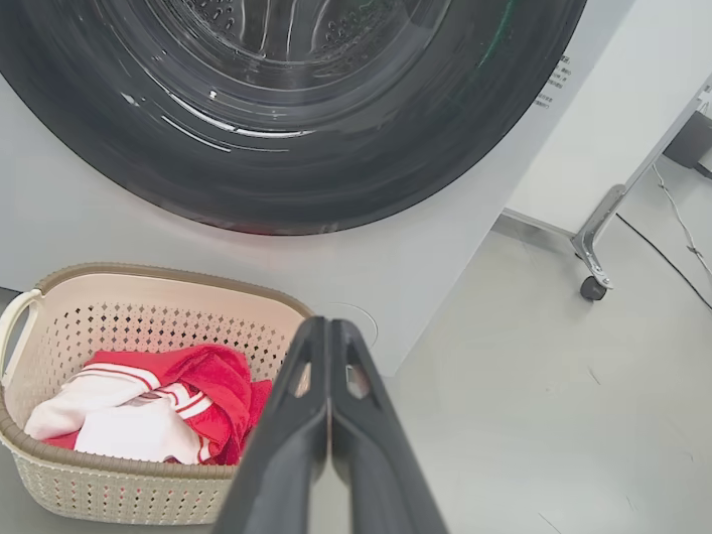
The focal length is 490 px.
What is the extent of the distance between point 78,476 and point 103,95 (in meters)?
0.309

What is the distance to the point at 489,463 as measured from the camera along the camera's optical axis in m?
0.720

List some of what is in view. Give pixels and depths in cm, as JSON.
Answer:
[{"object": "basket", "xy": [95, 488], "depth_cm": 37.3}]

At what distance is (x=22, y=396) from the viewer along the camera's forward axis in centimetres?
39.0

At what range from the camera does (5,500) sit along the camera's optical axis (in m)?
0.381

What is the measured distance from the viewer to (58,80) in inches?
15.43

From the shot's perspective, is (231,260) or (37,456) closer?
(37,456)

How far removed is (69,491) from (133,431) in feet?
0.227

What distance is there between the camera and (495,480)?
704mm

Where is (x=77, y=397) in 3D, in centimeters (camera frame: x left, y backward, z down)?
(25.4, -43.1, 11.9)

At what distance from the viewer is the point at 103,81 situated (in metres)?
0.400

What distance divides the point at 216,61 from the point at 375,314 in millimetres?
336

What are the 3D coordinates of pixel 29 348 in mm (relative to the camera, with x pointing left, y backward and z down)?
(283, -408, 70)

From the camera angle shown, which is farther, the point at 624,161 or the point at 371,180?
the point at 624,161

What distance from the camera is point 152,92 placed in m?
0.415

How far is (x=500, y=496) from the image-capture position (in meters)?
0.687

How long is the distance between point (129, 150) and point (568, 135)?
0.939m

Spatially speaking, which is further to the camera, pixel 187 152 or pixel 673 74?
pixel 673 74
